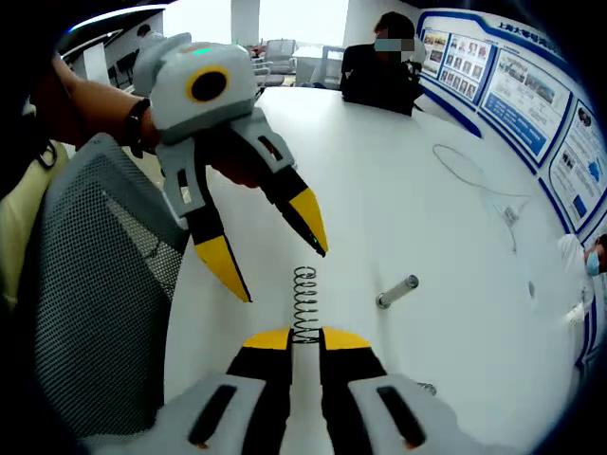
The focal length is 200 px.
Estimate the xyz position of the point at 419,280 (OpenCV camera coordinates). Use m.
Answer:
(0.128, 0.053, 0.198)

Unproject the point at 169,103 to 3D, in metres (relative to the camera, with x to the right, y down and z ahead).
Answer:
(-0.077, -0.073, 0.074)

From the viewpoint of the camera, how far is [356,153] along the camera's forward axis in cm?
32.2

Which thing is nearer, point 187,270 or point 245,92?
point 245,92

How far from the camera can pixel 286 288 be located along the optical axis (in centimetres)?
18.4

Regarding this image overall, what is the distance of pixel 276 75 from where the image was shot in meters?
1.816

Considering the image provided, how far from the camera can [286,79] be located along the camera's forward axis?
109.36 inches

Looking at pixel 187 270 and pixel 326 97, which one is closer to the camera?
pixel 187 270

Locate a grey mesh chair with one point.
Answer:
(104,274)

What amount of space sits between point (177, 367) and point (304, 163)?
0.308m

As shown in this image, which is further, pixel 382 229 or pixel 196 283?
pixel 382 229

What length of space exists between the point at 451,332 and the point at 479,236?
0.185 metres

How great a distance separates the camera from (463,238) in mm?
239

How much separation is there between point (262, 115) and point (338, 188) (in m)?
0.155

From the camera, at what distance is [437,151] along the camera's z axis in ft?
1.262

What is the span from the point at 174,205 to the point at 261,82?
2298 mm

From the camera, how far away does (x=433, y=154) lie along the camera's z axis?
1.207 ft

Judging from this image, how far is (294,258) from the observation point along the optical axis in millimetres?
203
